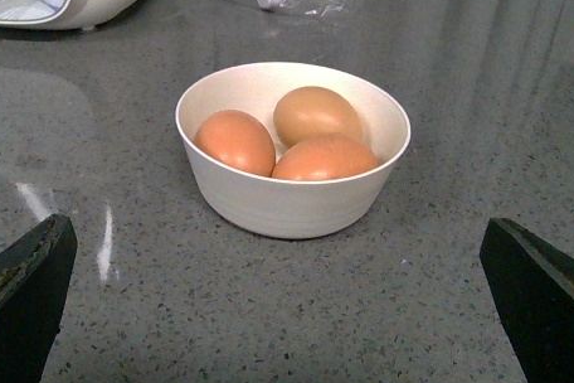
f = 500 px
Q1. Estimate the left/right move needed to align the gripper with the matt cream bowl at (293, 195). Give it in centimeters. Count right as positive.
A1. 2

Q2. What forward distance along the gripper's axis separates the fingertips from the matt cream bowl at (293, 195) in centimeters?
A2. 10

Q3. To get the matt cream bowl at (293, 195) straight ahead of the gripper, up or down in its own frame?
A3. down

